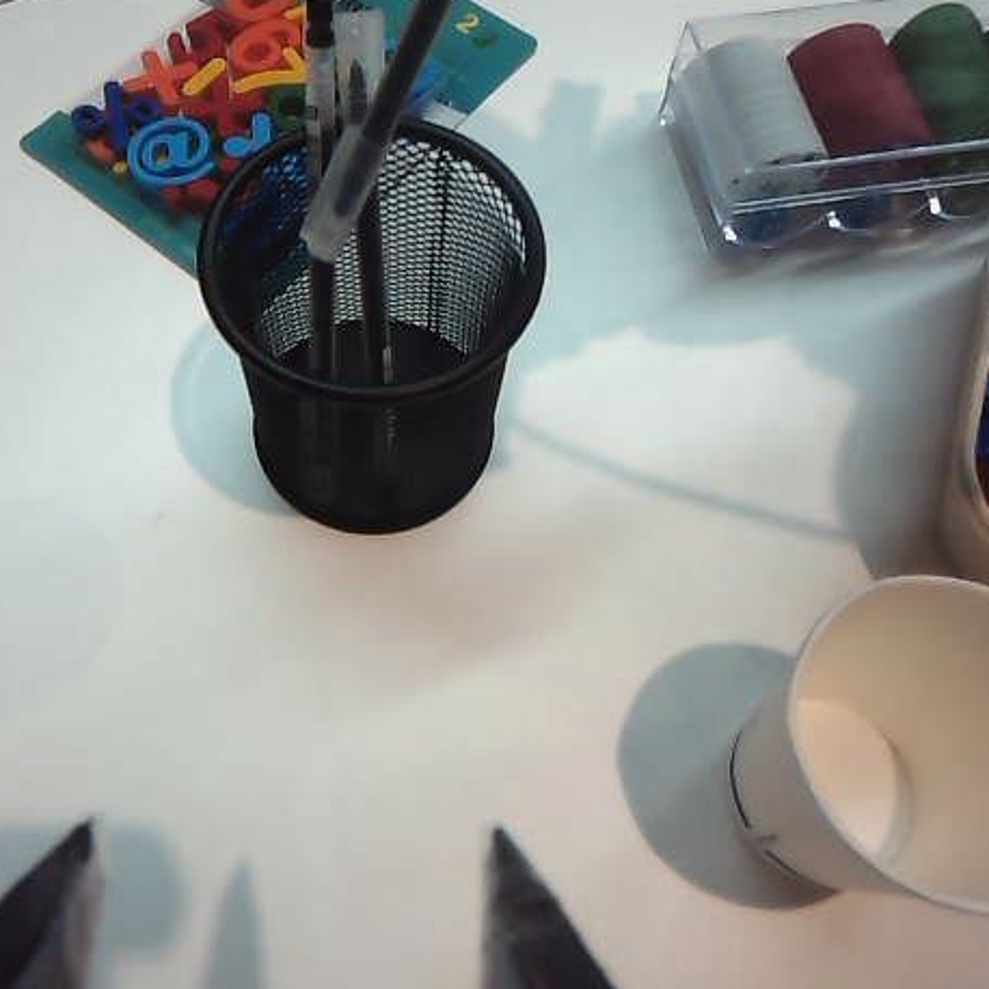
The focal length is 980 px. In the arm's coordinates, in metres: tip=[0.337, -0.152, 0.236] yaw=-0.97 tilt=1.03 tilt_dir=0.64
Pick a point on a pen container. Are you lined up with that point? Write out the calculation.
Pen container: pixel (372, 439)
Spot straight below the gripper: (386, 979)
Offset right in the picture ≈ -0.004 m
Offset up in the picture ≈ 0.134 m
Picture right, in the arm's axes = (cos(yaw), sin(yaw)) = (cos(-0.97), sin(-0.97)) = (0.565, -0.825)
Picture up, in the arm's axes = (-sin(yaw), cos(yaw)) = (0.825, 0.565)
Move = offset right · picture right + offset up · picture up = -0.004 · (0.565, -0.825) + 0.134 · (0.825, 0.565) = (0.108, 0.079) m
New position = tip + move = (0.337, -0.152) + (0.108, 0.079) = (0.445, -0.073) m
Distance to move = √(0.108² + 0.079²) = 0.134 m
Lined up (within 0.02 m)? 0.134 ≥ 0.02, so no
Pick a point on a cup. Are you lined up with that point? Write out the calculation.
Cup: pixel (895, 771)
Spot straight below the gripper: (386, 979)
Offset right in the picture ≈ 0.147 m
Offset up in the picture ≈ 0.057 m
Picture right, in the arm's axes = (cos(yaw), sin(yaw)) = (cos(-0.97), sin(-0.97)) = (0.565, -0.825)
Picture up, in the arm's axes = (-sin(yaw), cos(yaw)) = (0.825, 0.565)
Move = offset right · picture right + offset up · picture up = 0.147 · (0.565, -0.825) + 0.057 · (0.825, 0.565) = (0.130, -0.089) m
New position = tip + move = (0.337, -0.152) + (0.130, -0.089) = (0.467, -0.241) m
Distance to move = √(0.130² + (-0.089)²) = 0.158 m
Lined up (within 0.02 m)? 0.158 ≥ 0.02, so no
